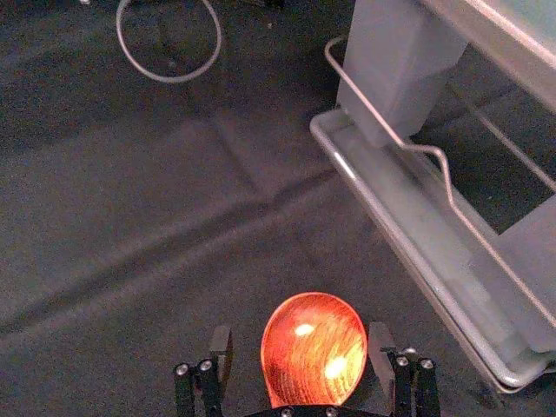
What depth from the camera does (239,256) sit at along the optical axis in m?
0.263

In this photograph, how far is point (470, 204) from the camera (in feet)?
0.906

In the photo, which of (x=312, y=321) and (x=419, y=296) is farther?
(x=419, y=296)

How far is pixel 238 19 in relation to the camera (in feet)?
1.362

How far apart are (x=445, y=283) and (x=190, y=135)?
252mm

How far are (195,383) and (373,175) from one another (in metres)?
0.217

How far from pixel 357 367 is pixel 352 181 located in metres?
0.144

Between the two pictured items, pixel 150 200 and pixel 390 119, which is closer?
pixel 390 119

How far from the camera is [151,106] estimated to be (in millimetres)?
344

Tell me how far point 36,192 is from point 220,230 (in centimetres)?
16.6

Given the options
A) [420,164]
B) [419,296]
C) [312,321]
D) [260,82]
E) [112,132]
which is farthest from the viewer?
[260,82]

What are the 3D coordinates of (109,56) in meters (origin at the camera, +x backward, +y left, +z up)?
(-0.380, 0.189, 0.172)

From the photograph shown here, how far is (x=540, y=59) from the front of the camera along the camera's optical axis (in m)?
0.120

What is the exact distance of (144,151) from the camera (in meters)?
0.315

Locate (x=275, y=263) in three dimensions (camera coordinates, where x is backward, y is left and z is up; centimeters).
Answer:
(-26.0, 0.1, -4.1)

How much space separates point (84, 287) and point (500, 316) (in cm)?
29.5

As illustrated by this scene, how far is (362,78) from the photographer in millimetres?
235

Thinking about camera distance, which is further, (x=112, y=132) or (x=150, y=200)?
(x=112, y=132)

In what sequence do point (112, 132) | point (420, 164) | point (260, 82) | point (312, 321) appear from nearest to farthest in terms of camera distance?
point (312, 321), point (420, 164), point (112, 132), point (260, 82)

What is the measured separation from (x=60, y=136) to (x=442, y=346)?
14.57 inches

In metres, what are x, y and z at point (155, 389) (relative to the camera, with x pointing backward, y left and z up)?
(-0.216, 0.078, -0.115)

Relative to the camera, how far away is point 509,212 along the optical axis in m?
0.300

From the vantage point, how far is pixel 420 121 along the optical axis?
251mm
